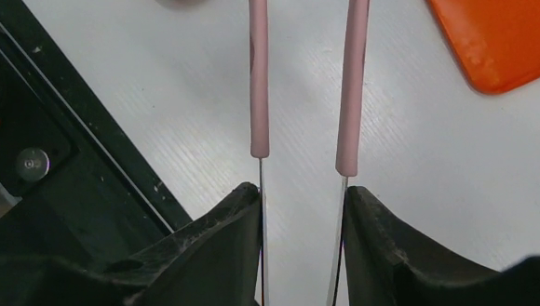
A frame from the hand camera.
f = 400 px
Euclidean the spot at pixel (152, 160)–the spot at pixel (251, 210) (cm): 27
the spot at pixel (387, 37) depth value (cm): 34
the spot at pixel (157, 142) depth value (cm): 37
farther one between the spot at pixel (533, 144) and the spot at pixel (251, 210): spot at pixel (533, 144)
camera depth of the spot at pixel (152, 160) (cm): 37
